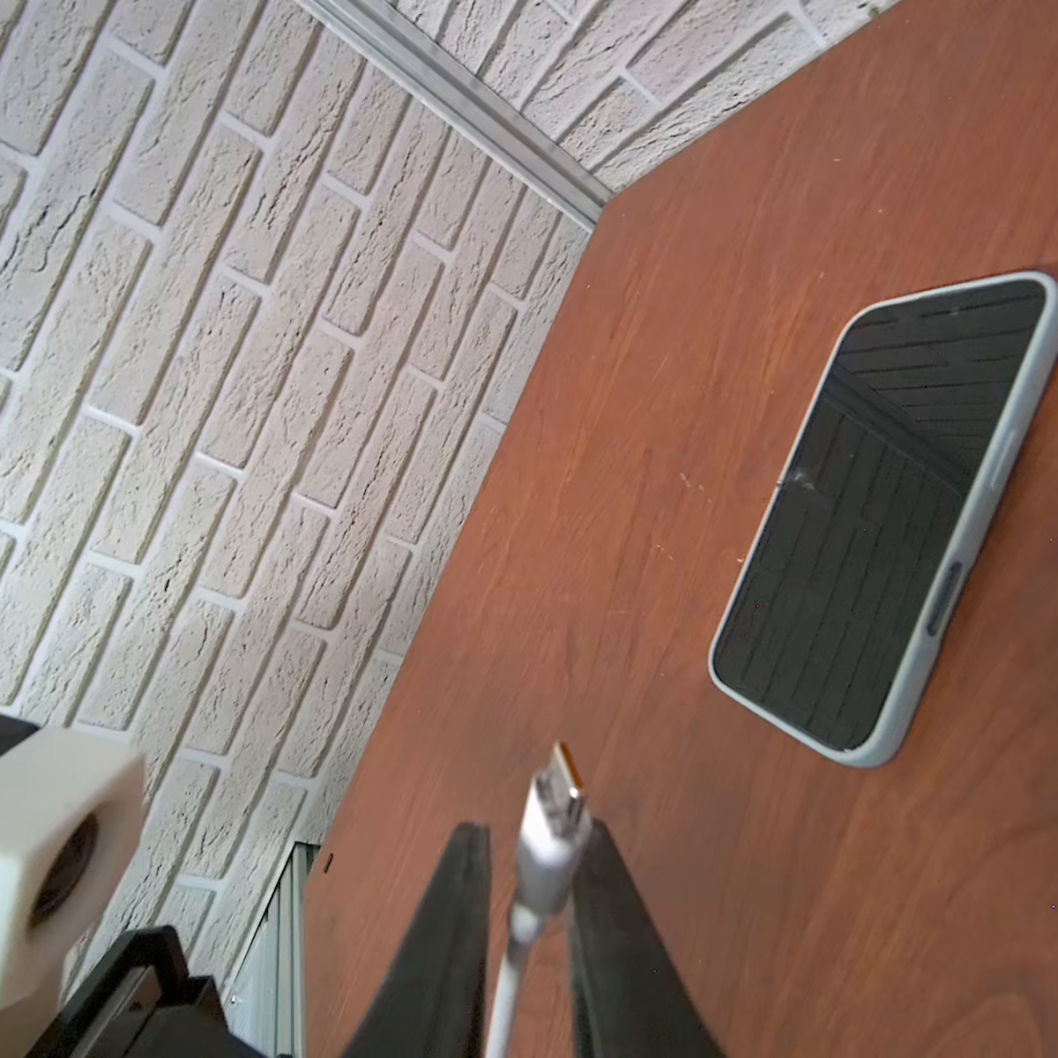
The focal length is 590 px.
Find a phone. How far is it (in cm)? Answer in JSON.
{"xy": [823, 651], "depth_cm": 19.3}
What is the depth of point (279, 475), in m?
0.582
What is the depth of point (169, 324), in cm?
52.9
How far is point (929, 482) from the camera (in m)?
0.185
